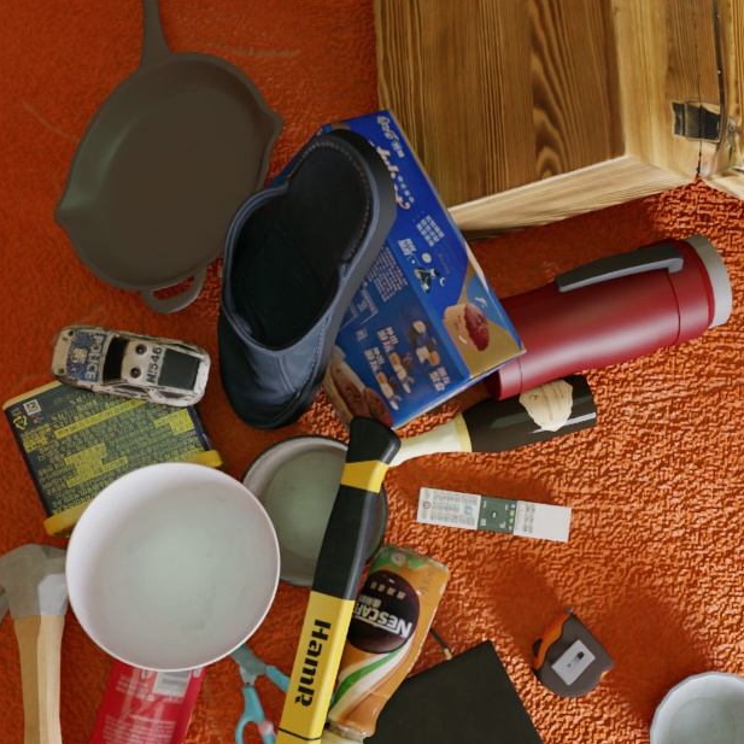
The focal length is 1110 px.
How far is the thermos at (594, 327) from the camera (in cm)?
86.9
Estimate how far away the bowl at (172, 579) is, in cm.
79.8
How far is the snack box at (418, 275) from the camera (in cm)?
82.8
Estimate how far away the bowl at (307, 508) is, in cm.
85.9
